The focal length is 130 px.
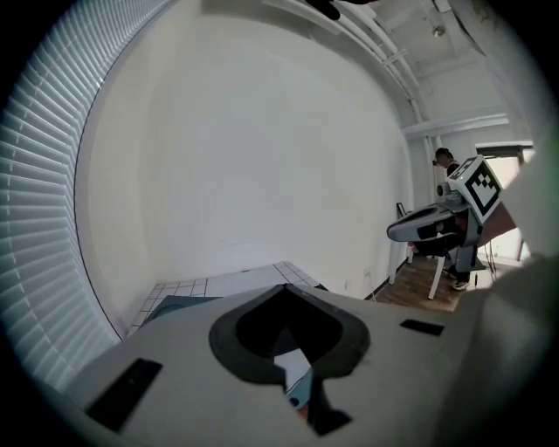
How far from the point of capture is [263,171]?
551mm

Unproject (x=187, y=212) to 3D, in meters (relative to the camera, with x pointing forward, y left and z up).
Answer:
(0.442, 0.357, 0.035)

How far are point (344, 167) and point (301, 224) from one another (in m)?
0.482

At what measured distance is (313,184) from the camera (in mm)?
662

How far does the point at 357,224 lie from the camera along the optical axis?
0.844m

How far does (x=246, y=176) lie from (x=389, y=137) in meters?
1.614

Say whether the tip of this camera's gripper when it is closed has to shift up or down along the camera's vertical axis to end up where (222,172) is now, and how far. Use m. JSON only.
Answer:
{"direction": "up", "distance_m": 0.250}

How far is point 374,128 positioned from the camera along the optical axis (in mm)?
919

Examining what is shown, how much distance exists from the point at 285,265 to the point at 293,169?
45.5cm

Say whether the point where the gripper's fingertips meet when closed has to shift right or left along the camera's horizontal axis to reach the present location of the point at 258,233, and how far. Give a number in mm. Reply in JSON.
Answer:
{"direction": "left", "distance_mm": 103}

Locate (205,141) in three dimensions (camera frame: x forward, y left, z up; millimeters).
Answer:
(442, 303, 322)

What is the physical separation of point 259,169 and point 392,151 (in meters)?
1.526

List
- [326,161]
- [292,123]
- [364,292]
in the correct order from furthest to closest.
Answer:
[364,292], [326,161], [292,123]

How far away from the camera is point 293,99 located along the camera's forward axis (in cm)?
57.8

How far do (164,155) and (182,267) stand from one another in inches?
17.69

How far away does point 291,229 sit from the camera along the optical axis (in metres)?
0.628

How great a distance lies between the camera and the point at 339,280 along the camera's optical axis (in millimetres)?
813

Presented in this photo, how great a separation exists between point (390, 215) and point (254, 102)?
143.6 cm

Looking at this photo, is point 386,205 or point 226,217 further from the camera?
point 386,205

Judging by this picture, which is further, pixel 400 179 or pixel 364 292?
pixel 400 179

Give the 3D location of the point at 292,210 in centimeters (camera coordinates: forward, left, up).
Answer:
(62.3, -5.4, 5.2)

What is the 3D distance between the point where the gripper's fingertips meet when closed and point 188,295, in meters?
0.459

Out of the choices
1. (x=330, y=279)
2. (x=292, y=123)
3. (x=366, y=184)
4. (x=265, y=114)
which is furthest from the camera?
(x=366, y=184)

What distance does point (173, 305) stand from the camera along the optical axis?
0.231 metres

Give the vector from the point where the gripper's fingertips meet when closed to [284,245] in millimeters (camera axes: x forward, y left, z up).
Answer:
(510, -8, -62)

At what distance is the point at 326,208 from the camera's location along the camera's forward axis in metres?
0.710

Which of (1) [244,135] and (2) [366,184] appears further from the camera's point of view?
(2) [366,184]
